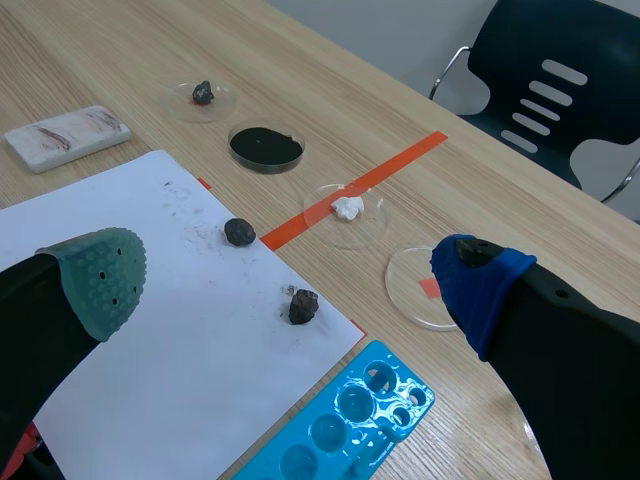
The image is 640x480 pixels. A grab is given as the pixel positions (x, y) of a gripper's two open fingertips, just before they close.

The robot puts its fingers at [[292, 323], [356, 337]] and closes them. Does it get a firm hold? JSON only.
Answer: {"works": false, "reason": "finger_hits_object"}

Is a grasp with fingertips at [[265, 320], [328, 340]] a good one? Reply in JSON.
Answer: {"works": false, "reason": "slips"}

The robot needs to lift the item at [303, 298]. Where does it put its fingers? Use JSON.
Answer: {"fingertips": [[277, 306], [327, 313]]}

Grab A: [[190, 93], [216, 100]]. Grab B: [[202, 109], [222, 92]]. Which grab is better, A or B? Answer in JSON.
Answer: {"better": "A", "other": "slips"}

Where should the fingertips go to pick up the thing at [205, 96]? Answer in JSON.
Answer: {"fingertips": [[189, 92], [217, 102]]}

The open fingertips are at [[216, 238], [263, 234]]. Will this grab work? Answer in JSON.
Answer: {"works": true}

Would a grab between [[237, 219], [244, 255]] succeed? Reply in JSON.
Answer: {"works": true}

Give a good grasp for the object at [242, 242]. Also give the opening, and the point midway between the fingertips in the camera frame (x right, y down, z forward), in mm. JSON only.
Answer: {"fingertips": [[231, 209], [250, 266]], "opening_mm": 70, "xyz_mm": [-80, -1, 366]}

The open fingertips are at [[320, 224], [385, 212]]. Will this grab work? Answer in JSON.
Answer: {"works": false, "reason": "slips"}

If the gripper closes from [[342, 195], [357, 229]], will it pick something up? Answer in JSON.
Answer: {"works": true}

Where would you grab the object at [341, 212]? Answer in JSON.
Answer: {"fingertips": [[332, 230], [364, 190]]}

